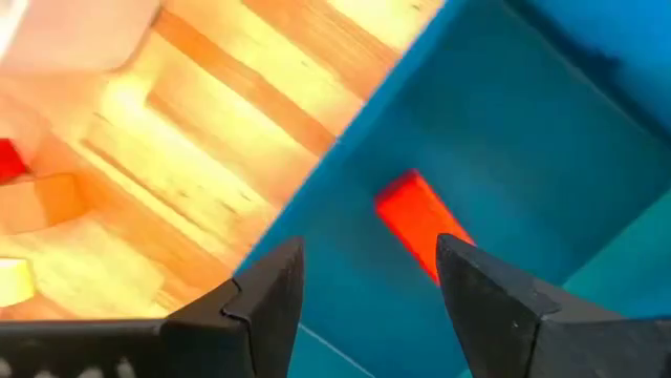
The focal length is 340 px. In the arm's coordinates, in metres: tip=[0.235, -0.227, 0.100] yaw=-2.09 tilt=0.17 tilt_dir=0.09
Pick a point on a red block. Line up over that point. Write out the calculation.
Red block: at (417, 218)
Spot straight below the gripper: (376, 183)
Gap right in the picture: about 0.023 m
Gap up in the picture: about -0.014 m
Picture right, in the arm's axes = (cos(yaw), sin(yaw)) = (cos(-2.09), sin(-2.09)) = (-0.496, -0.868)
Picture up, in the arm's axes = (-sin(yaw), cos(yaw)) = (0.868, -0.496)
Move = gap right * picture right + gap up * picture up = 0.023 * (-0.496, -0.868) + (-0.014) * (0.868, -0.496) = (-0.024, -0.013) m
Goal = tip + move = (0.235, -0.227) + (-0.024, -0.013) = (0.211, -0.240) m
Length of the move = sqrt((-0.024)^2 + (-0.013)^2) = 0.027 m
Lined up before moving (within 0.02 m)? 0.027 >= 0.02, so no
